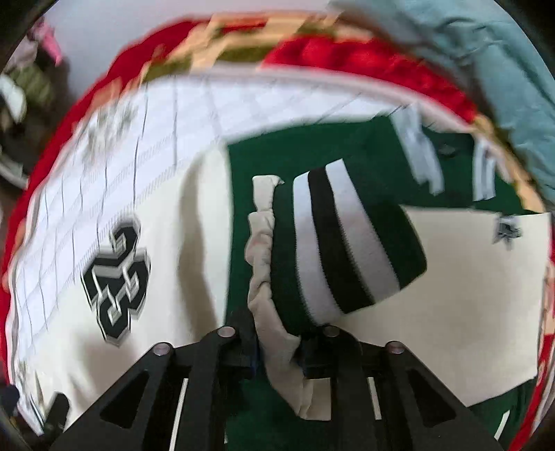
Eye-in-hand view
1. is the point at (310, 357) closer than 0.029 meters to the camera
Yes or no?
No.
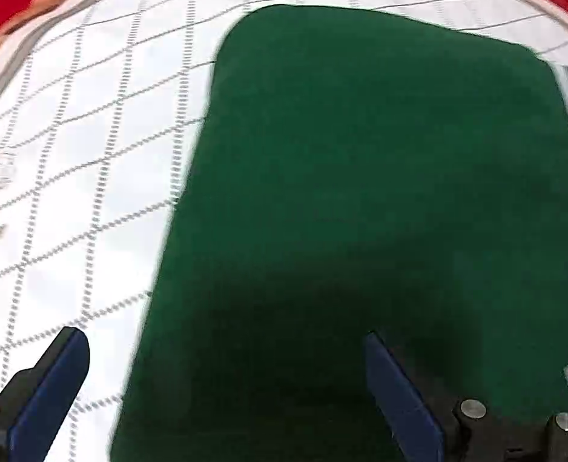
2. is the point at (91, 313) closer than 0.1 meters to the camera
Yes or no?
No.
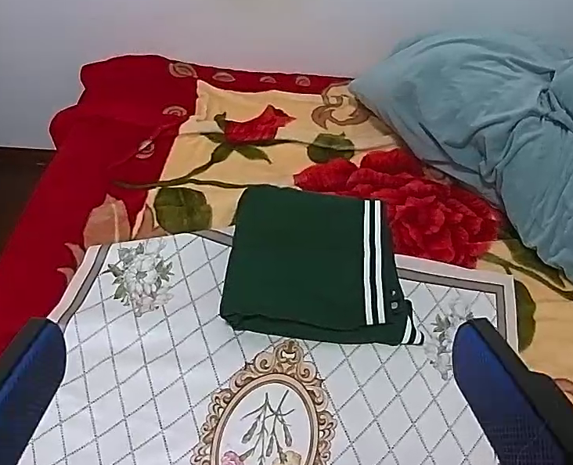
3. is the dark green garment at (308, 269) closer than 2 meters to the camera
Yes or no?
Yes.
